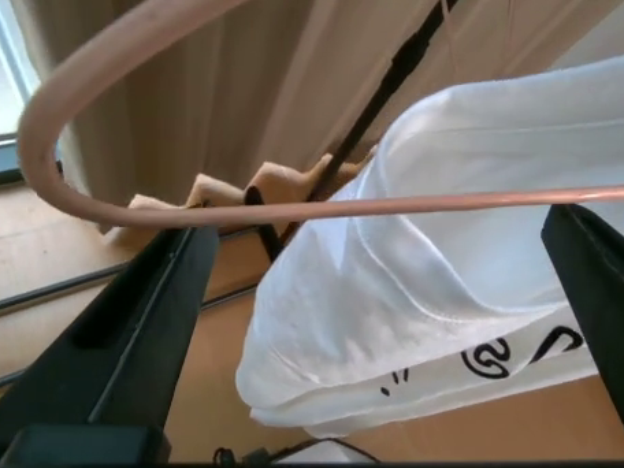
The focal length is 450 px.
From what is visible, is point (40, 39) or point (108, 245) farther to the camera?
point (108, 245)

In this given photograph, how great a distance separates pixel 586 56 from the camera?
1.266m

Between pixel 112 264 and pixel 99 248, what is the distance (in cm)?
5.4

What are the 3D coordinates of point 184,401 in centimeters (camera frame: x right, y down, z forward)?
(-29.5, 39.1, 107.4)

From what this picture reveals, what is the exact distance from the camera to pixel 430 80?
1111mm

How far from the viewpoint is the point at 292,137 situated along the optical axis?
117.5cm

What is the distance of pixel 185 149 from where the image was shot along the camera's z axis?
104.7 cm

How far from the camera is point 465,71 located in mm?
1165

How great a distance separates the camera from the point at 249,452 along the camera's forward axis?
3.468 feet

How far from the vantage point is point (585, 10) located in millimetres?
1118

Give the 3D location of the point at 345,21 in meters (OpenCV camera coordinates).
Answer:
(0.064, -0.397, 0.828)

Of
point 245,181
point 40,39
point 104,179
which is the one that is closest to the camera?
point 40,39

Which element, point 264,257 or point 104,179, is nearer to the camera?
point 104,179

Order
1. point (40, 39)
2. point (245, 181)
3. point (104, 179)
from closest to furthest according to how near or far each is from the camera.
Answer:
point (40, 39) → point (104, 179) → point (245, 181)

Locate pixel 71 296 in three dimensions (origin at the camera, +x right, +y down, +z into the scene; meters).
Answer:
(-0.560, 0.146, 1.101)

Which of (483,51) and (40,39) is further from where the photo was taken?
(483,51)

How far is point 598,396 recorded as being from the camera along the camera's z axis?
1.435 m

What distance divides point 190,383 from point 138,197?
0.486 m

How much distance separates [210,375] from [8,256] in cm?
53.8

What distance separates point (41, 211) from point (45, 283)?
0.188m

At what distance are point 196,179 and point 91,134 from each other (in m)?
0.425

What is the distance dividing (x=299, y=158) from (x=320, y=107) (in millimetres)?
232

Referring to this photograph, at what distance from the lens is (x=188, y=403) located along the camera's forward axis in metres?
1.077
